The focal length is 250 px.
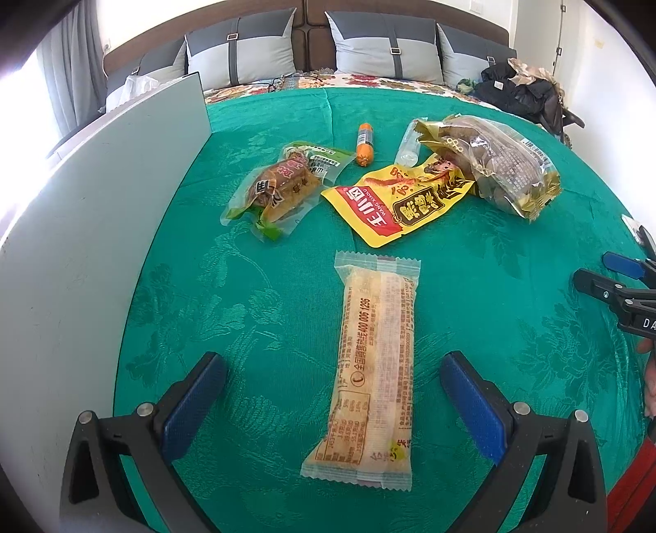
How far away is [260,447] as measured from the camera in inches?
3.49

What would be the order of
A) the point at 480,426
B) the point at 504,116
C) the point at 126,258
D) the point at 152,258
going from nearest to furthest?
1. the point at 480,426
2. the point at 126,258
3. the point at 152,258
4. the point at 504,116

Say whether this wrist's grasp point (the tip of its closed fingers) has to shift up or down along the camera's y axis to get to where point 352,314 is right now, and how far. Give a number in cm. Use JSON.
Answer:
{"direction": "up", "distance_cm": 2.1}

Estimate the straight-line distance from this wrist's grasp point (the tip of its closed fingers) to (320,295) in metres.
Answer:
0.03

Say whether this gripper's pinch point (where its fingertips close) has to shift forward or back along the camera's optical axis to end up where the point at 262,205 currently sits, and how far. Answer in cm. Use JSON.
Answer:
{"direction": "forward", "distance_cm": 2.2}

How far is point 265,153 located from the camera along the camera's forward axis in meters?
0.23

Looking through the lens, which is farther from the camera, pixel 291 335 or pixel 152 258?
pixel 152 258

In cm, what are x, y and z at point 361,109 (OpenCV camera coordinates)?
(4.6, -26.2, 31.5)

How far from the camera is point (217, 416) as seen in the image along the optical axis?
0.313 feet

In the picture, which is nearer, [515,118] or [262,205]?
[262,205]

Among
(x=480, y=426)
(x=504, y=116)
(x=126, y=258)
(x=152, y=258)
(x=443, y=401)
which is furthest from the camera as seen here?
(x=504, y=116)

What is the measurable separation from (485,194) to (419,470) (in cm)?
20.2

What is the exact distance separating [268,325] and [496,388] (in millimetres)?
106

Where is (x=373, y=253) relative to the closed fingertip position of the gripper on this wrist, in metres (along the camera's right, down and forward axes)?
(0.025, -0.052, 0.017)

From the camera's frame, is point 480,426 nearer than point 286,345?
Yes

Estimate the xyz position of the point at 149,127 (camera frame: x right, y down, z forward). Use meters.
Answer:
(-0.148, -0.127, 0.135)

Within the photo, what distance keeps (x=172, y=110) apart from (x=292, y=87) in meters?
0.76

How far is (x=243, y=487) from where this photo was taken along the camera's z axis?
0.252 ft

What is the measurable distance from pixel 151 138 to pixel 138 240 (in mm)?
88

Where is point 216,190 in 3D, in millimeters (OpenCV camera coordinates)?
(-100, -81, 193)

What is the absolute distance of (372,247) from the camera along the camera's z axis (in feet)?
0.49

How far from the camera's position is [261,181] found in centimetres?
15.5

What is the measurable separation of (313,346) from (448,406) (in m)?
0.07

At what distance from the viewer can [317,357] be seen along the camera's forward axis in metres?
0.11

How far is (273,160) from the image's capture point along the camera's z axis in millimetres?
218

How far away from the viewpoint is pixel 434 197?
0.17 meters
